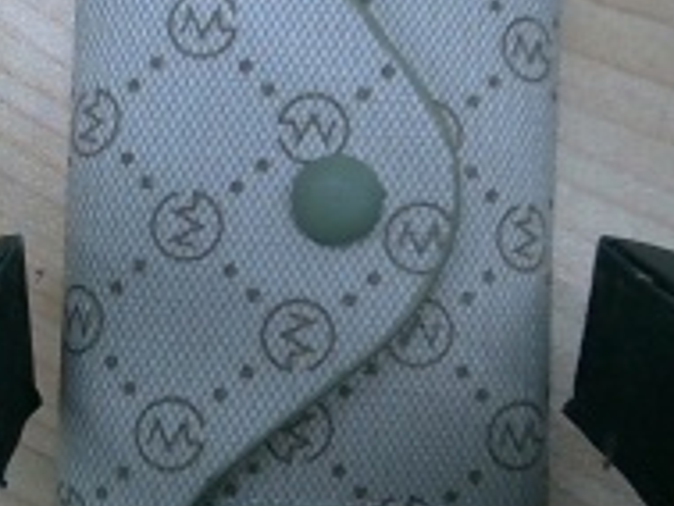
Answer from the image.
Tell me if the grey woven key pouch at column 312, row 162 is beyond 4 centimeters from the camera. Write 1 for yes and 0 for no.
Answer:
1
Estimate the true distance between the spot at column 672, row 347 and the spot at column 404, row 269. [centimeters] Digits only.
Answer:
2.8
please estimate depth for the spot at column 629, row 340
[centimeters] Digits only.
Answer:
8.6
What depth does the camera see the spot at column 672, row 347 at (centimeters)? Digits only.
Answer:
8.0
